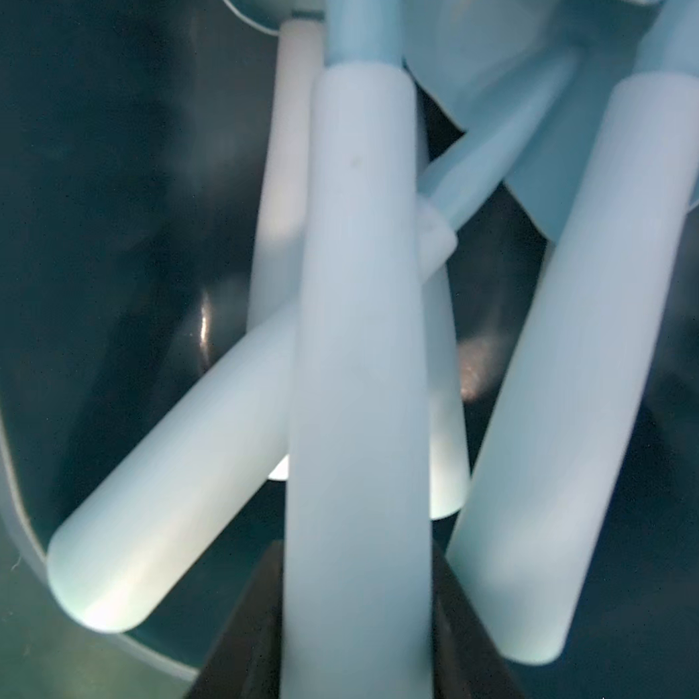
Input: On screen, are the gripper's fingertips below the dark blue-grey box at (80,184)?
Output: yes
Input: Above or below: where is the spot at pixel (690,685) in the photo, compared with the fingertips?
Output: below
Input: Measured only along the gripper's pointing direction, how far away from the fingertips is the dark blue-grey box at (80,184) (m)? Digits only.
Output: 0.028
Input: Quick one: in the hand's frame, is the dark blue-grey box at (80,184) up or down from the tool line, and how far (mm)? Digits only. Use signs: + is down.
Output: -70
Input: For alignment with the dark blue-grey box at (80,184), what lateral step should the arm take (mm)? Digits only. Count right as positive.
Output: -56
